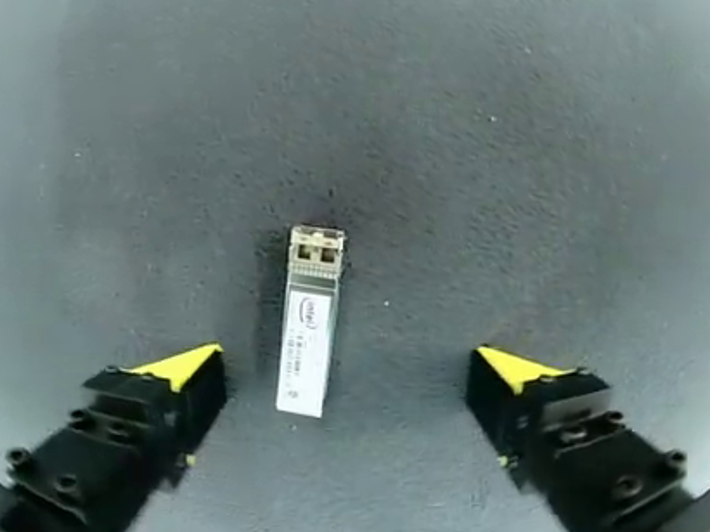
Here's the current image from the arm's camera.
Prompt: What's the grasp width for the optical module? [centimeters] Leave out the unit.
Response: 1.4

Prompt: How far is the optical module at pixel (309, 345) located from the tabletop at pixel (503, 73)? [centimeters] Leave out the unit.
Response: 10.2

